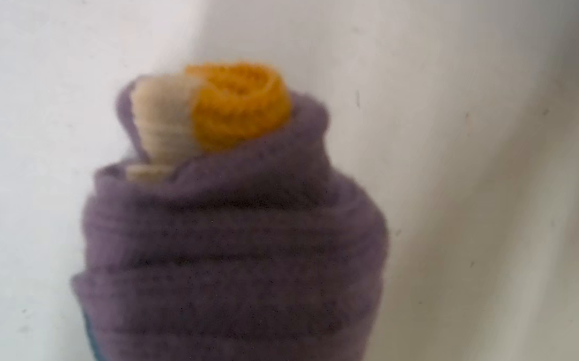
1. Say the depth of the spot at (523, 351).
0.206 metres
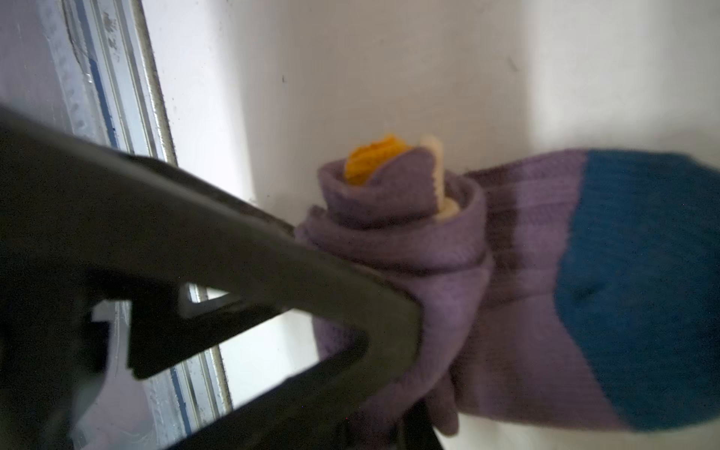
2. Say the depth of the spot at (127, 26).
0.159 metres
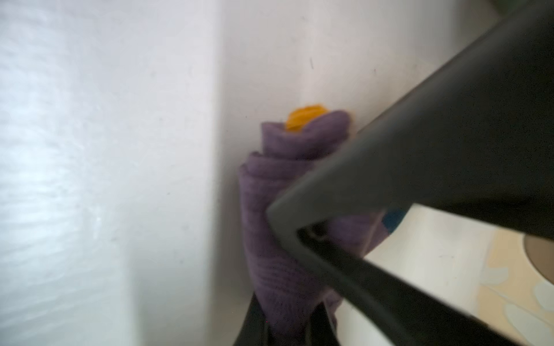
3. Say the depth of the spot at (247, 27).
0.076 metres
